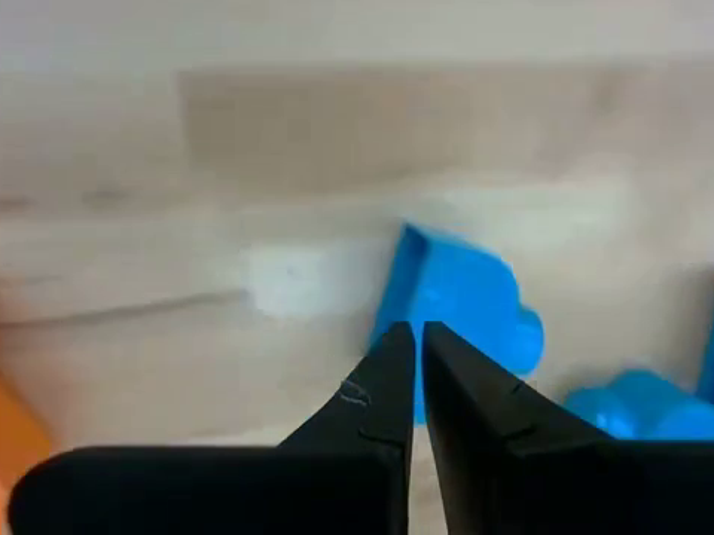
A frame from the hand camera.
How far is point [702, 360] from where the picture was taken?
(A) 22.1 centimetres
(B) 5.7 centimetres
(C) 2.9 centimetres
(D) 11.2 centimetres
(A)

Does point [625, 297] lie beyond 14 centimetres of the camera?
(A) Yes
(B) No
(A)

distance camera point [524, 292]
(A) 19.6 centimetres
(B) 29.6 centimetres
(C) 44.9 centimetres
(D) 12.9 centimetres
(A)

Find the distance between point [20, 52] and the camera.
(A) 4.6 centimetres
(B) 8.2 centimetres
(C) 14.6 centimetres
(C)

